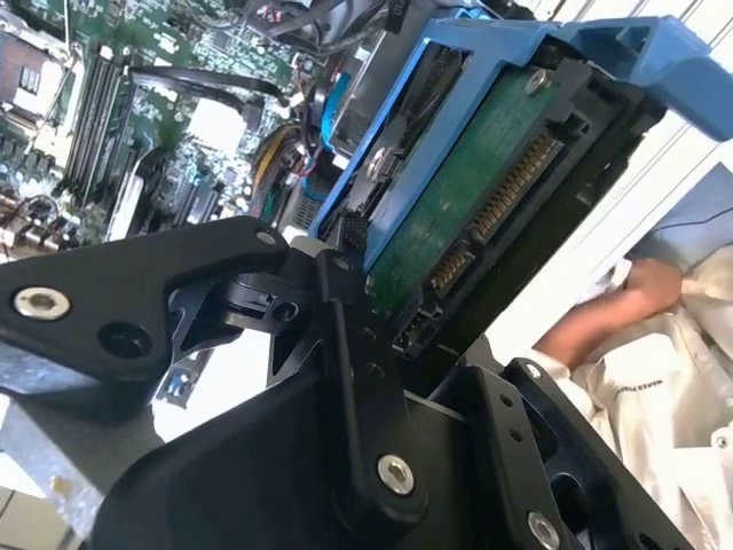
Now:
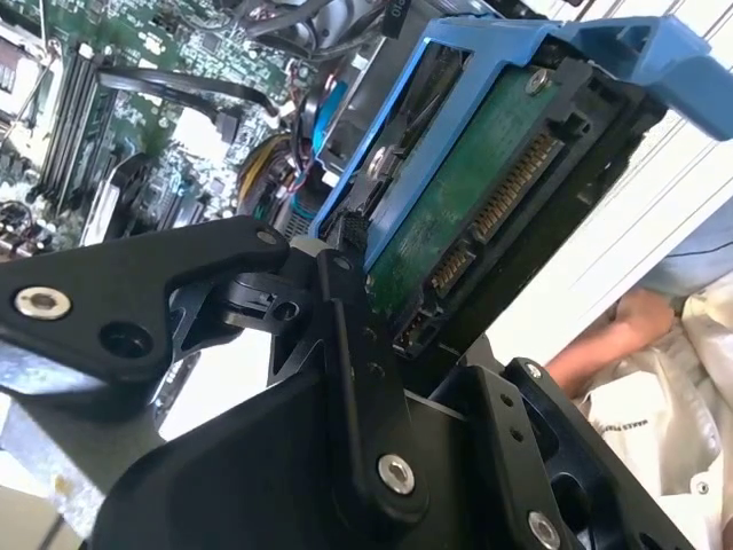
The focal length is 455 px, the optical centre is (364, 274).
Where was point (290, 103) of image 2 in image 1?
[299, 94]
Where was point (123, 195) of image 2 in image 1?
[146, 186]
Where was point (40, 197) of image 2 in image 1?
[66, 191]
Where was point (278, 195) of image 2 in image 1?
[287, 182]
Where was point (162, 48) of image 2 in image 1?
[175, 47]
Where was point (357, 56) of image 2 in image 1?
[360, 49]
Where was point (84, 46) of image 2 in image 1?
[104, 48]
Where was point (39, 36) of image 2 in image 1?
[62, 39]
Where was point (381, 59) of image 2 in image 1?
[383, 52]
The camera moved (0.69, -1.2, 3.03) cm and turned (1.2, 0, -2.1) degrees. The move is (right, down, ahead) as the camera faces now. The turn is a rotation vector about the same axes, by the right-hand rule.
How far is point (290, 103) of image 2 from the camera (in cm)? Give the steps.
Match in image 1: (299, 94)
Lens distortion: small
With the camera's turn undone = (299, 94) rotated by (-1.2, 0, 2.1) degrees = (306, 103)
Disparity in x = 306 - 290 = 16 px
Pixels from centre = 306 - 364 = -58 px
Depth = (focal length * move right - pixels from centre * move ahead) / disparity = (455 * 0.69 - (-58) * 3.03) / 16 = (313.95 - (-175.74)) / 16 = 489.69 / 16 = 30.6 cm
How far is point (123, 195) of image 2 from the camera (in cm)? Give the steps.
Match in image 1: (146, 186)
Lens distortion: small
With the camera's turn undone = (146, 186) rotated by (-1.2, 0, 2.1) degrees = (150, 188)
Disparity in x = 150 - 123 = 27 px
Pixels from centre = 150 - 364 = -214 px
Depth = (focal length * move right - pixels from centre * move ahead) / disparity = (455 * 0.69 - (-214) * 3.03) / 27 = (313.95 - (-648.42)) / 27 = 962.37 / 27 = 35.6 cm
